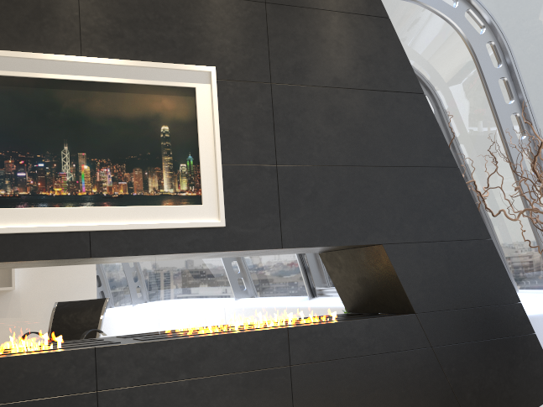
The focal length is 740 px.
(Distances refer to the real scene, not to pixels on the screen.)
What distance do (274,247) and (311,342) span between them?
533mm

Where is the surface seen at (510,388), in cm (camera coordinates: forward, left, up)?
(435, -143, -110)

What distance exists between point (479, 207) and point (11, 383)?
12.1 ft

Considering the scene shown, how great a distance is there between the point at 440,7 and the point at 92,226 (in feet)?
11.3

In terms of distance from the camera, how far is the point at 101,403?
3.35 meters

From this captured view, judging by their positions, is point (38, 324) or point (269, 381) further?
point (269, 381)

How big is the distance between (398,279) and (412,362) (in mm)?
466

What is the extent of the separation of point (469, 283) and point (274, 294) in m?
1.15

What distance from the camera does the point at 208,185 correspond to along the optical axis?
3.68 metres

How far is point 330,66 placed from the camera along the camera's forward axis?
409 centimetres

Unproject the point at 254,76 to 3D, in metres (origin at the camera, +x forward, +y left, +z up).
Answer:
(3.88, 0.09, 0.66)

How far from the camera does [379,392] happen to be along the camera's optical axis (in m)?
3.97

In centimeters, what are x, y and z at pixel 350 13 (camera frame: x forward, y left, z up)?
(419, -44, 107)

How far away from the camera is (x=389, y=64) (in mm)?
4264

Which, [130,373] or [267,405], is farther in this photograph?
[267,405]

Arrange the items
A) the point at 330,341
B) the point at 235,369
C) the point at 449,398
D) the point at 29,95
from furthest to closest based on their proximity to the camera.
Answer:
the point at 449,398
the point at 330,341
the point at 235,369
the point at 29,95

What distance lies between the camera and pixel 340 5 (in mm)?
4166

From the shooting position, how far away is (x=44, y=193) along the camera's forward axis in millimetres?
3355

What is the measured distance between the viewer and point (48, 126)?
340 centimetres

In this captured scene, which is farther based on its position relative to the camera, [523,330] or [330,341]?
[523,330]

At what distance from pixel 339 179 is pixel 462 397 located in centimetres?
145

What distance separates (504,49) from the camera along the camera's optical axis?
5.85 meters

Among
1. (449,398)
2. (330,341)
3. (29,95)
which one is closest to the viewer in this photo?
(29,95)
